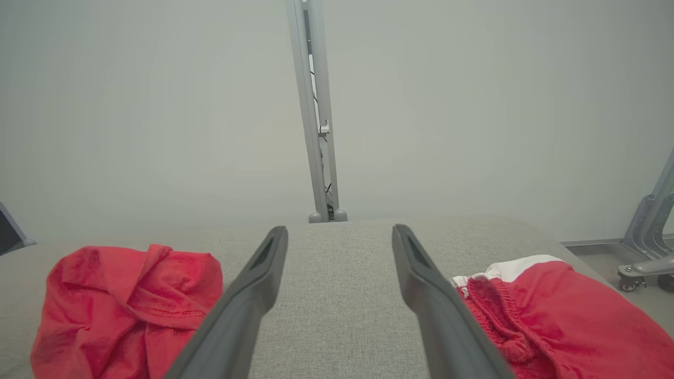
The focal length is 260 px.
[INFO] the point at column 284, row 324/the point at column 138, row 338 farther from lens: point at column 284, row 324
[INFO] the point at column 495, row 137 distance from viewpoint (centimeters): 67.7
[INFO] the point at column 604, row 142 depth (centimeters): 66.8
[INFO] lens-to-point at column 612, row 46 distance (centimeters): 56.6
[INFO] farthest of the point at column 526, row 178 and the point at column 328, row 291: point at column 526, row 178
